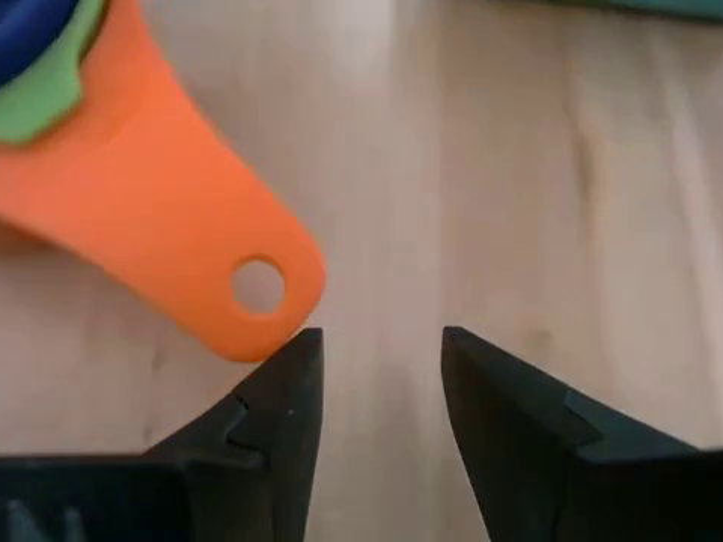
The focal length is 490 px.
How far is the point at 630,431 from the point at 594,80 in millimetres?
150

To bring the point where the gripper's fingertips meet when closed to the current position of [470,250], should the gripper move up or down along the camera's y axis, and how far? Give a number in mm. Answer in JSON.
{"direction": "up", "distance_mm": 24}

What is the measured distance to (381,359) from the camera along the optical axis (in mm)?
131

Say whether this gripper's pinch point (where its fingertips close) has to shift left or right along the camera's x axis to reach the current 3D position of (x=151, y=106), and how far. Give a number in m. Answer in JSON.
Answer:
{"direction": "left", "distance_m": 0.045}

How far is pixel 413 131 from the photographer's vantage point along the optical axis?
0.514 ft

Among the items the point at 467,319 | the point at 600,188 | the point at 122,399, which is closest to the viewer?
the point at 122,399

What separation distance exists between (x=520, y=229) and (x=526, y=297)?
0.85 inches

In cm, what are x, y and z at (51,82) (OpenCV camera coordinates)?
(-5.2, -3.1, 7.9)

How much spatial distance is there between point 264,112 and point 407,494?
117 millimetres

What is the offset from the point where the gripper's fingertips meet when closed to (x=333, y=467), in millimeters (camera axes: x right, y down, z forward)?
(-14, 30, 11)

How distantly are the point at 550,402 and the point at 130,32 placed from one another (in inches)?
3.73

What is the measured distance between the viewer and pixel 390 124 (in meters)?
0.156

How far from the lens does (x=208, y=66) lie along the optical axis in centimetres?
15.4

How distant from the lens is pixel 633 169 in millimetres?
165

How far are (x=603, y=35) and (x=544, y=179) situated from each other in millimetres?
71

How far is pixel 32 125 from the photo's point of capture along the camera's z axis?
77mm

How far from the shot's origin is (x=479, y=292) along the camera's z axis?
141mm

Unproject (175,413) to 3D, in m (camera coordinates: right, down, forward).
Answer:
(-0.046, 0.035, 0.119)

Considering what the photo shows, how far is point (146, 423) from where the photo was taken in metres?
0.117

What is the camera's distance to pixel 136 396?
0.389 feet

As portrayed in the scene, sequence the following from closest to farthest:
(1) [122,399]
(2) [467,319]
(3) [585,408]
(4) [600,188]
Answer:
(3) [585,408] → (1) [122,399] → (2) [467,319] → (4) [600,188]

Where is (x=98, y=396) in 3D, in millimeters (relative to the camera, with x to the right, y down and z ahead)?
(-65, 31, 117)

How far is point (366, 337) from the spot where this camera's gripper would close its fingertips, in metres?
0.023

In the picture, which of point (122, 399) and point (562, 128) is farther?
point (562, 128)

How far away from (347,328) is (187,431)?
0.241 ft

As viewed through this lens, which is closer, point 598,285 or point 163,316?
point 163,316

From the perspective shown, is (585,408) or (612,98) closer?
(585,408)
